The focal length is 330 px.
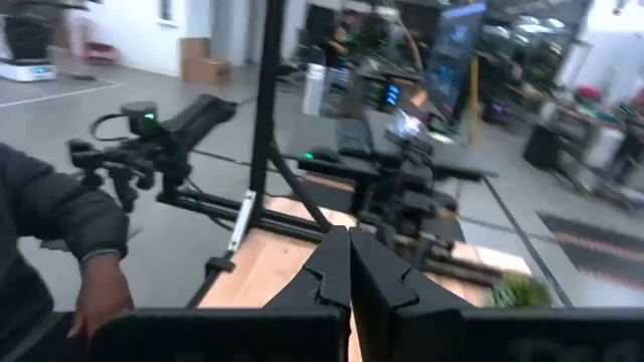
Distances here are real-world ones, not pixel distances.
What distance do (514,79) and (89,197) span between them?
19.994 ft

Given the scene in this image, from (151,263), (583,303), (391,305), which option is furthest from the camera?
(583,303)

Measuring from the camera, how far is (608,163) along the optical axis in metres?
4.33

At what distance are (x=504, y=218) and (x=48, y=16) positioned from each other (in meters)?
6.07

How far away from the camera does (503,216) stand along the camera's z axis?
329.4 cm

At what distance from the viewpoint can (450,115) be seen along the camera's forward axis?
1.18 metres

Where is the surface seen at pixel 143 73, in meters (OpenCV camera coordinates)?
(-3.010, -1.860, 5.514)

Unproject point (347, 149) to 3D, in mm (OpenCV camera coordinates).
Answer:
(114, -135, 1321)

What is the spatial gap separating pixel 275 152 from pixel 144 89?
196.60 inches

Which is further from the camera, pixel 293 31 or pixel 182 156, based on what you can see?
pixel 293 31

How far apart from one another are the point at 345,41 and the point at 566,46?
3.29m

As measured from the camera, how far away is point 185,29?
5434mm

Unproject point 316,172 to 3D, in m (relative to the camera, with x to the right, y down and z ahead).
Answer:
(-0.012, -0.039, 1.253)

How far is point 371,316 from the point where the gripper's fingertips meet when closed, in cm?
3.6

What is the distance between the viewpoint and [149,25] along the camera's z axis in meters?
5.29

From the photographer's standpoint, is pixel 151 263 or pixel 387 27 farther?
pixel 387 27

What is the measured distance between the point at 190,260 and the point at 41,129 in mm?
2476

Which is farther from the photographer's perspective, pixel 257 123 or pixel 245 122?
pixel 245 122

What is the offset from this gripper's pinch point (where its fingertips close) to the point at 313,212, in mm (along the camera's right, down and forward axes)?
(-27, 60, 747)

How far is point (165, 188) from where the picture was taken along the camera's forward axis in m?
0.91

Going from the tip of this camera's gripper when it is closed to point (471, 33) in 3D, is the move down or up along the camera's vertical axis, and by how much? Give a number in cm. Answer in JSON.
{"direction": "up", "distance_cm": 50.9}

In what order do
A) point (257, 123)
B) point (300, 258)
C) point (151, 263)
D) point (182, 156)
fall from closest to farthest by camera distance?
point (257, 123) → point (300, 258) → point (182, 156) → point (151, 263)

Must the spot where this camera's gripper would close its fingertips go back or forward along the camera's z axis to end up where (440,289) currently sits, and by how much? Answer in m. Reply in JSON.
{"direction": "back", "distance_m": 0.046}

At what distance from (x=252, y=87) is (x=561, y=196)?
481.9 centimetres

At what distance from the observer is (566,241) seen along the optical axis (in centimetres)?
303.5

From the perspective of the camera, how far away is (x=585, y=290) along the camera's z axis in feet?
7.96

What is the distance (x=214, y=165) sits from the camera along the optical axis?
308.0 centimetres
